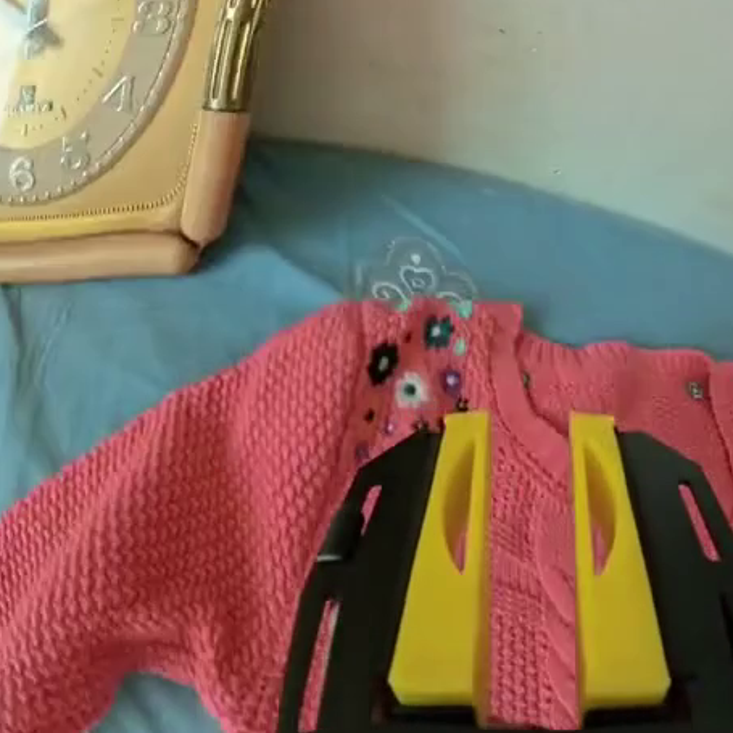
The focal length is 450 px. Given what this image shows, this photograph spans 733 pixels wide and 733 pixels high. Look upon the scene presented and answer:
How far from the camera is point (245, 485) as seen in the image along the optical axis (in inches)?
10.47

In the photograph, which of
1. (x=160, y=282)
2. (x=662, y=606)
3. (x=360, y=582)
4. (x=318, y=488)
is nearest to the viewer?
(x=662, y=606)

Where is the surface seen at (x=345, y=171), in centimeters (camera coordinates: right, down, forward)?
(-3.1, -19.9, 46.2)

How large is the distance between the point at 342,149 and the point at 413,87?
101 mm

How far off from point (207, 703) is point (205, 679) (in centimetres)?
1.5

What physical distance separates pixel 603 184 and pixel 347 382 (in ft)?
1.352

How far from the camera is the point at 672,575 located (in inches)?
2.38

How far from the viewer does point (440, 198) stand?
454 mm

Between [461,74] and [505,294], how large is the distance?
0.229 m

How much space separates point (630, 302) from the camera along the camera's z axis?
0.414m

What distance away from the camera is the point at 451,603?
0.070 m

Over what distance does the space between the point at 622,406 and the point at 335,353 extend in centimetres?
22.9

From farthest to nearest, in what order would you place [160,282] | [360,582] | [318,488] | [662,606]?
[160,282]
[318,488]
[360,582]
[662,606]

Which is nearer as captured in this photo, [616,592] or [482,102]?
[616,592]

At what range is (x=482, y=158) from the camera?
0.478 m

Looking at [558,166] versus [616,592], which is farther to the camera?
[558,166]

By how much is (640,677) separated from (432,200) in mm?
457

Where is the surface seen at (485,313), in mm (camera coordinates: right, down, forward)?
(92, -44, 353)

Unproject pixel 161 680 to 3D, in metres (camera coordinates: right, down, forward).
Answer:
(-0.135, 0.168, 0.220)

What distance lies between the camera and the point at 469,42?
1.226 ft

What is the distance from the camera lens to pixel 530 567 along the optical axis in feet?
0.817

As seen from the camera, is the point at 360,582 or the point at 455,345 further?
the point at 455,345

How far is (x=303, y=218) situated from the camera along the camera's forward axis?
0.417 meters
